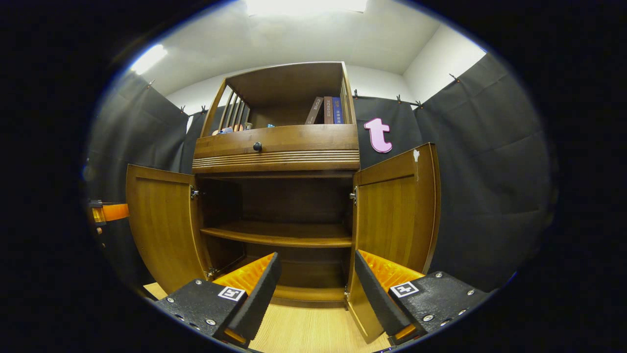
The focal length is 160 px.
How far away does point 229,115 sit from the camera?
705 mm

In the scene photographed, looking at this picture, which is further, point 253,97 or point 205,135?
point 253,97

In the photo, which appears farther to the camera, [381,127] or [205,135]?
[381,127]

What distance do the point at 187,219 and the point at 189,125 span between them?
1.276 m

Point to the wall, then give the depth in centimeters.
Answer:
(377, 80), 188.8 centimeters

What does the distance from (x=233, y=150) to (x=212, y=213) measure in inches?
13.62

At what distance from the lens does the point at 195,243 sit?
0.402 meters

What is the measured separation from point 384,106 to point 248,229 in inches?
55.18

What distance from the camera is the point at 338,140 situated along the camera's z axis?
0.434 m

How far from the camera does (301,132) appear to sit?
0.447 m

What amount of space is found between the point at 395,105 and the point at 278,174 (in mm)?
1304

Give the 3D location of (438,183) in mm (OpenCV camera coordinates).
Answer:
(139, 4, 135)

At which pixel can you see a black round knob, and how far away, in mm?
(257, 146), 424 mm

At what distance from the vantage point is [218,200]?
24.34 inches

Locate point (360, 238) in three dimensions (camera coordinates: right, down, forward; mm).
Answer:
(124, 177, 383)

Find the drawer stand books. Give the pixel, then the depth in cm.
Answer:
(325, 110), 70.6 cm

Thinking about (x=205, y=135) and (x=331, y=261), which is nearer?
(x=205, y=135)

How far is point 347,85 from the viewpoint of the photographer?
1.708ft

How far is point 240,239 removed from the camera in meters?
0.449

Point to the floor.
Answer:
(313, 328)

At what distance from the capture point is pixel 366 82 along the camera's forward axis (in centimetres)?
188.2

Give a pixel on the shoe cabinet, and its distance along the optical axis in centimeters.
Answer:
[277, 147], 44.1 centimeters
